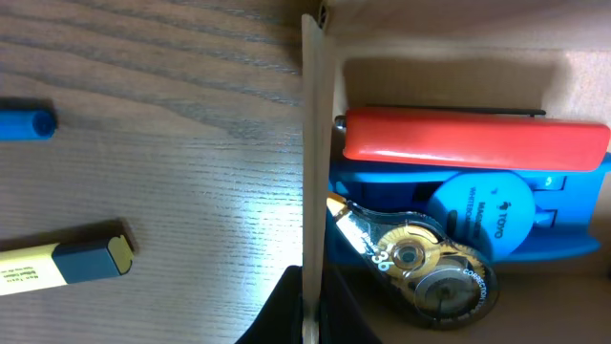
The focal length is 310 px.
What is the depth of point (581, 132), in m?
0.115
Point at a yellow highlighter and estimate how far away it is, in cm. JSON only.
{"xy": [58, 264], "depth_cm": 16.7}
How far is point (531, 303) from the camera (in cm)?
16.4
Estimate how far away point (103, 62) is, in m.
0.146
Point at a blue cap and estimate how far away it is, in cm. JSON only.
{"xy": [29, 124], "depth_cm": 14.4}
